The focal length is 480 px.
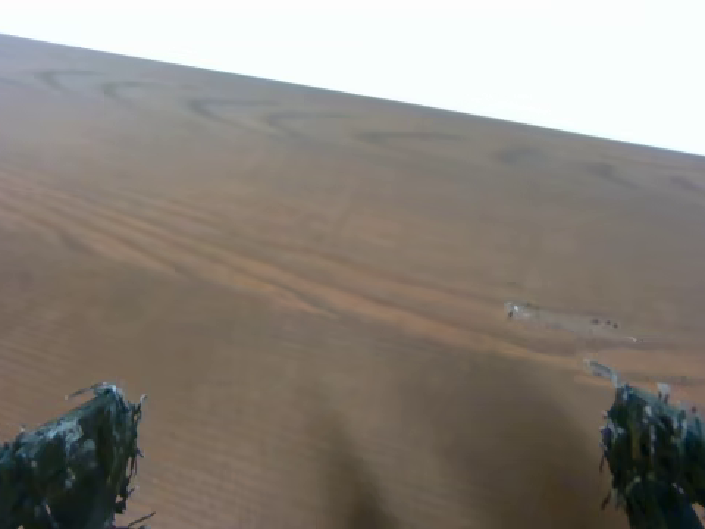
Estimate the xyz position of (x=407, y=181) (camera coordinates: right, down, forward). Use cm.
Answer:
(4.9, -7.3, 42.1)

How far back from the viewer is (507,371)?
0.882ft

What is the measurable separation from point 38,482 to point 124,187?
357 mm

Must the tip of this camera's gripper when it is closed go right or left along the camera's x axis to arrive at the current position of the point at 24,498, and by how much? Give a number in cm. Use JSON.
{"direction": "left", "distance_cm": 4.8}

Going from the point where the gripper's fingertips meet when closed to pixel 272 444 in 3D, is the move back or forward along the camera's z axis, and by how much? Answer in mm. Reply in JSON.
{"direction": "forward", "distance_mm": 132}

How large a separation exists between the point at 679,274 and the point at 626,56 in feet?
0.790

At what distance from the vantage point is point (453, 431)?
238 mm

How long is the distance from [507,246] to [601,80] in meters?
0.251

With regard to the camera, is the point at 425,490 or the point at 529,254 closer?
the point at 425,490

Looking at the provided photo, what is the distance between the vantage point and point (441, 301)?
1.009ft

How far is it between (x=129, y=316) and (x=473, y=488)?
0.210 metres

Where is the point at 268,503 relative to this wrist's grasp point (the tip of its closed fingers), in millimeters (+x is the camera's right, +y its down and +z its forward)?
(-37, 69, 112)

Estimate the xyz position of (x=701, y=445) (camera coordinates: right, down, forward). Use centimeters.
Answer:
(5.2, 2.7, 7.0)

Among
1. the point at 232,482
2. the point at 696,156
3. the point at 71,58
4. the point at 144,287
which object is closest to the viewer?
the point at 232,482

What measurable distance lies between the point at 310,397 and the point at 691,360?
228mm

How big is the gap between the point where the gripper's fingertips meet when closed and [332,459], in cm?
14.1

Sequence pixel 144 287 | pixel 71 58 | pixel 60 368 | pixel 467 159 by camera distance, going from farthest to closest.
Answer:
pixel 71 58 > pixel 467 159 > pixel 144 287 > pixel 60 368

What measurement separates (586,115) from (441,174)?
7.79 inches

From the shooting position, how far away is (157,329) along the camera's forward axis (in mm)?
276

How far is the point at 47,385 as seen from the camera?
244 millimetres

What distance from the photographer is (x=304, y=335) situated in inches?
10.99

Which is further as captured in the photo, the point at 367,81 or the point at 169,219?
the point at 367,81

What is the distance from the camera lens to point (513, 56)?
487 mm

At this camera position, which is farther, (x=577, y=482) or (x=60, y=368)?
(x=60, y=368)

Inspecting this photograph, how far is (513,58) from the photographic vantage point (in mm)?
488

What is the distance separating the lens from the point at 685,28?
430mm

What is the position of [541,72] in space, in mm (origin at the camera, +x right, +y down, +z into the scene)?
(196, -199, 489)
